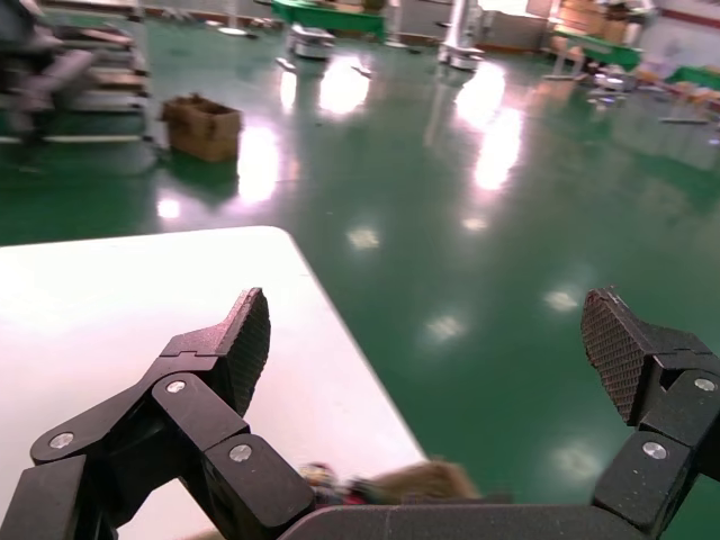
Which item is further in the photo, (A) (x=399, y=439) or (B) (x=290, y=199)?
(B) (x=290, y=199)

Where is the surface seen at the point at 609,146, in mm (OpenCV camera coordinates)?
(2461, -1217, 4690)

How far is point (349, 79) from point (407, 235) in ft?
10.86

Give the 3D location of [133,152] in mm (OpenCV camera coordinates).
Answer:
(-1281, -667, 2868)

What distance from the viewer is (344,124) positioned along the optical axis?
3919 mm

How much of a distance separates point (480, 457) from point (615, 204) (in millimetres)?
2673

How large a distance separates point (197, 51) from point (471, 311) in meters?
4.58

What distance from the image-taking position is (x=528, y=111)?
5345mm

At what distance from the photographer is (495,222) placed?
280.5 cm

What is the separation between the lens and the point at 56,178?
2.49m

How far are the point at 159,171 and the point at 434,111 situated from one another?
283.9cm

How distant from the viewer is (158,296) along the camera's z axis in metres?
0.88

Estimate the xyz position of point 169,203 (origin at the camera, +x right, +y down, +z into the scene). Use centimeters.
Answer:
(-92.4, -32.6, 245.3)

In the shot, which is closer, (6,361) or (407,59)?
(6,361)

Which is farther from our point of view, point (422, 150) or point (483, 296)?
point (422, 150)

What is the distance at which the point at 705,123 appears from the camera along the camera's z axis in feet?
22.13

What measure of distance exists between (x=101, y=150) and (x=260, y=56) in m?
3.19

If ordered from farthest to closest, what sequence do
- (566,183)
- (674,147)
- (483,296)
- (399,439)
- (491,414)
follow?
1. (674,147)
2. (566,183)
3. (483,296)
4. (491,414)
5. (399,439)

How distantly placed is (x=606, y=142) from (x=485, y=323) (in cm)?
382.3

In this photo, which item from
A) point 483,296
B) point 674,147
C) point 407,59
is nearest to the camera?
point 483,296

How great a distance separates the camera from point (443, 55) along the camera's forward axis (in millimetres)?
7201

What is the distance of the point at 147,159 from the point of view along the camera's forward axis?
282.3 centimetres

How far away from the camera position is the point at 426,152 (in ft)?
12.02
